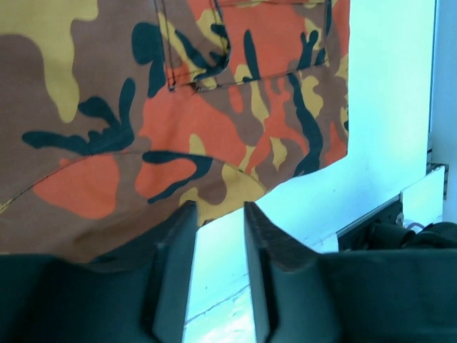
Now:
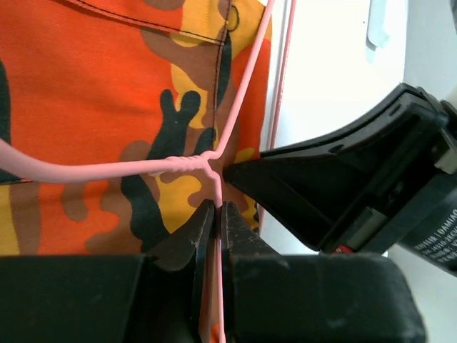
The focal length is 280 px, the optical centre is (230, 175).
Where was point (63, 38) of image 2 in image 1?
[267, 16]
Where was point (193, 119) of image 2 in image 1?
[315, 45]
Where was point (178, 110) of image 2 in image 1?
[307, 41]
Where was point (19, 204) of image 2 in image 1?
[262, 88]
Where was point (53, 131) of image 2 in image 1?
[267, 58]
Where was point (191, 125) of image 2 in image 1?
[313, 48]
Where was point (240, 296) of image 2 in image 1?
on the gripper
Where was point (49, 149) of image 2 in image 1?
[267, 66]
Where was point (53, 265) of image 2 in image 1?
on the gripper
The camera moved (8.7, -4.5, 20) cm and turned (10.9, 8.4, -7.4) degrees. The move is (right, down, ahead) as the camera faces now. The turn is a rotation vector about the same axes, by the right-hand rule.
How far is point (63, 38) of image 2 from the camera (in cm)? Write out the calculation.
In image 1: (267, 16)
Lens distortion: small
Corrected for the turn = (267, 16) rotated by (-10.9, -8.4, 7.4) degrees = (239, 85)
Shift in x = 239 − 63 = 176 px
Pixels from centre = 239 − 230 = 9 px
Depth = (focal length × move right − pixels from centre × move ahead) ÷ shift = (280 × 8.7 − 9 × 20) ÷ 176 = (2436 − 180) ÷ 176 = 2256 ÷ 176 = 12.8 cm
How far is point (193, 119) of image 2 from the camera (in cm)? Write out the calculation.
In image 1: (315, 45)
Lens distortion: small
Corrected for the turn = (315, 45) rotated by (-10.9, -8.4, 7.4) degrees = (279, 116)
Shift in x = 279 − 193 = 86 px
Pixels from centre = 279 − 230 = 49 px
Depth = (focal length × move right − pixels from centre × move ahead) ÷ shift = (280 × 8.7 − 49 × 20) ÷ 86 = (2436 − 980) ÷ 86 = 1456 ÷ 86 = 16.9 cm
